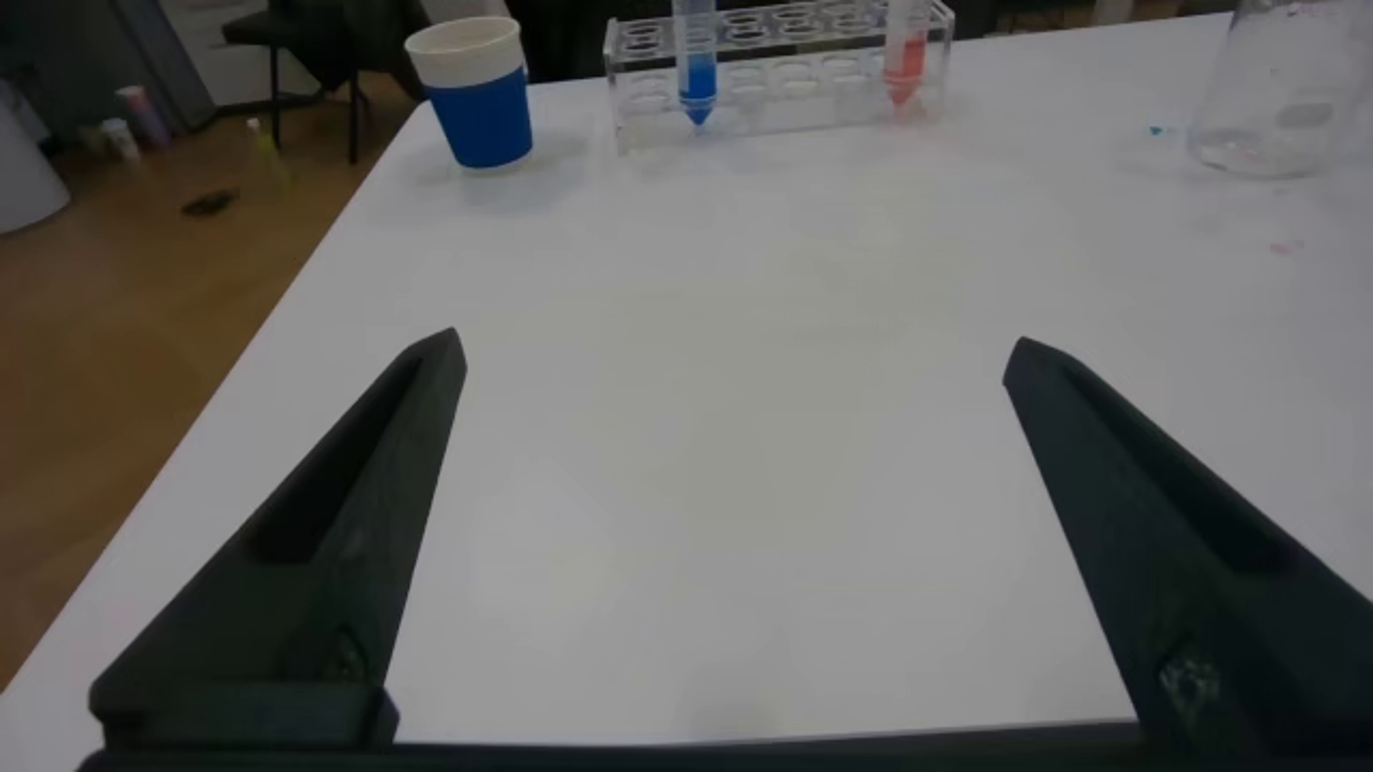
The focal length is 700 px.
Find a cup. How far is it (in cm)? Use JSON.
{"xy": [464, 52], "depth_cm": 43.6}
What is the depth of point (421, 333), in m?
0.374
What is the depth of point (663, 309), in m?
0.370
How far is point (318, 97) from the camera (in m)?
2.773
